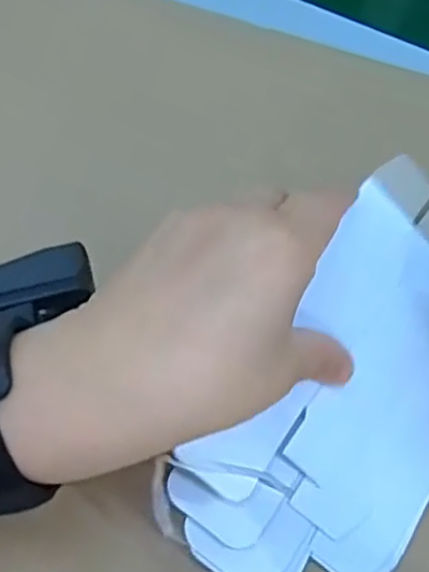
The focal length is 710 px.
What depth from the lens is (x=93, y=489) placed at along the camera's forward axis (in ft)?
1.008

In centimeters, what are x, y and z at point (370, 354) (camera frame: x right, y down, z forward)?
(6.5, 2.8, 29.8)

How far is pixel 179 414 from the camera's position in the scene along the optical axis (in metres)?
0.220

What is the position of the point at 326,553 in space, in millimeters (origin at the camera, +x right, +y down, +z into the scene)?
(44, 103, 285)

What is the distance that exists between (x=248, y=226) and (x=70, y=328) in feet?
0.216

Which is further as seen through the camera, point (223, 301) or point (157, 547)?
point (157, 547)

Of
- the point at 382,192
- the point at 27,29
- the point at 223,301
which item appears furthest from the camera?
the point at 27,29

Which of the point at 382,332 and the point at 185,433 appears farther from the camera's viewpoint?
the point at 382,332

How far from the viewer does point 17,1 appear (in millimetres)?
383

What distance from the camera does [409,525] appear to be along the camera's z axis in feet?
0.958

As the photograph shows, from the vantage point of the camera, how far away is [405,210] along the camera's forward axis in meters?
0.297

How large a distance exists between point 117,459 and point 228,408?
0.037 m

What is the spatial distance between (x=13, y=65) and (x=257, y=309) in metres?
0.248

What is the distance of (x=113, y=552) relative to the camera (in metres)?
0.308

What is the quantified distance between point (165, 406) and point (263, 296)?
4.5cm

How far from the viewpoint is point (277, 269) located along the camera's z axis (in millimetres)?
221

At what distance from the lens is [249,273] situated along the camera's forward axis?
218mm

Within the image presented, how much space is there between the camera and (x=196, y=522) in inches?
11.00

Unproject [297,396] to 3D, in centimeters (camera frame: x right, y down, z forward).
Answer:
(3.3, 4.4, 29.0)

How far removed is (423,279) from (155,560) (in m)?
0.164

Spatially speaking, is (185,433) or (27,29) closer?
(185,433)

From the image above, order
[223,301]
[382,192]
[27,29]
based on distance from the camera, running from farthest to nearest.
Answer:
[27,29], [382,192], [223,301]

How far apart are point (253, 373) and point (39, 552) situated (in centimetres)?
13.3
